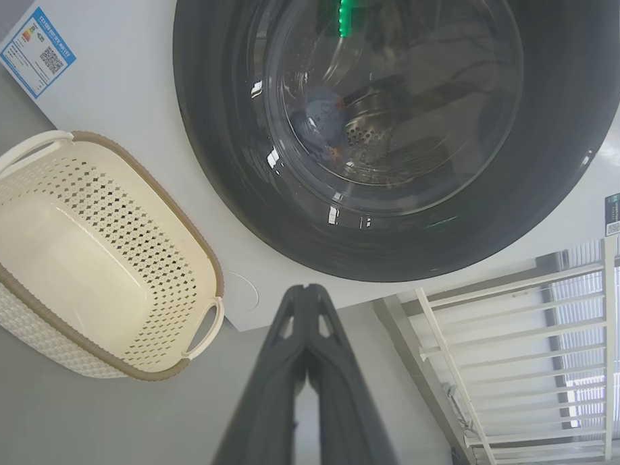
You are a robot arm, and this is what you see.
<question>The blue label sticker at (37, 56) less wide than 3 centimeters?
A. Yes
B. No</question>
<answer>B.</answer>
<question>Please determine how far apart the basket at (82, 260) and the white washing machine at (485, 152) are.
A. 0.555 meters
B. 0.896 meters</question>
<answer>A.</answer>
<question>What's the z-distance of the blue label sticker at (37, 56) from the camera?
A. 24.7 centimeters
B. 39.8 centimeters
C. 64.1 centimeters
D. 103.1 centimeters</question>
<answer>B.</answer>
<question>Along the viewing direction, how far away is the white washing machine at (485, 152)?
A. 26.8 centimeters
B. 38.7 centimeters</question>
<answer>B.</answer>
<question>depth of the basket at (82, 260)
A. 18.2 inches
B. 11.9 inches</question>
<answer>A.</answer>
